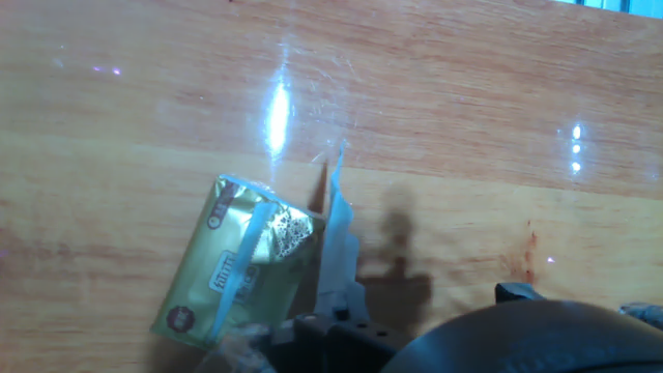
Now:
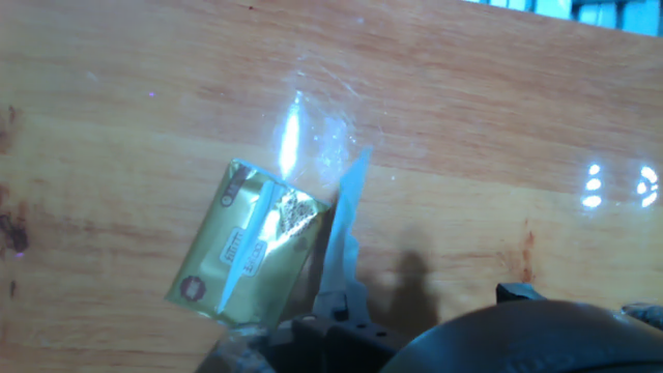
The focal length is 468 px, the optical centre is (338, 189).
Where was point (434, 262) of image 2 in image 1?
[435, 268]
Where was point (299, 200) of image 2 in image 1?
[293, 218]
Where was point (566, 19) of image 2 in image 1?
[570, 3]
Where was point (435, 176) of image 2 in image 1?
[435, 178]
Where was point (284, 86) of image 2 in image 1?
[270, 87]
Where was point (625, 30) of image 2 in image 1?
[631, 13]
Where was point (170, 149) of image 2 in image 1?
[147, 161]
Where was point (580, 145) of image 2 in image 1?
[584, 139]
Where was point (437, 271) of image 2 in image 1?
[439, 278]
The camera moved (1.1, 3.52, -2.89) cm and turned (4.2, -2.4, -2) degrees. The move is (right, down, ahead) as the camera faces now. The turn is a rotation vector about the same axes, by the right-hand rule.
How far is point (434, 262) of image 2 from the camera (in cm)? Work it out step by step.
Same point in image 1: (435, 268)
Lens distortion: small
With the camera's turn undone = (435, 268) rotated by (-4.2, 2.4, 2) degrees = (454, 309)
Shift in y = 309 − 262 = 47 px
Pixels from centre = 309 − 189 = 120 px
Depth = (focal length × move down − pixels from centre × move ahead) / shift = (468 × 3.52 − 120 × (-2.89)) / 47 = (1647.36 − (-346.8)) / 47 = 1994.16 / 47 = 42.4 cm
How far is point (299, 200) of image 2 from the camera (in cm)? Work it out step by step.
Same point in image 1: (293, 218)
Lens distortion: small
With the camera's turn undone = (293, 218) rotated by (-4.2, 2.4, 2) degrees = (311, 251)
Shift in y = 251 − 200 = 51 px
Pixels from centre = 251 − 189 = 62 px
Depth = (focal length × move down − pixels from centre × move ahead) / shift = (468 × 3.52 − 62 × (-2.89)) / 51 = (1647.36 − (-179.18)) / 51 = 1826.54 / 51 = 35.8 cm
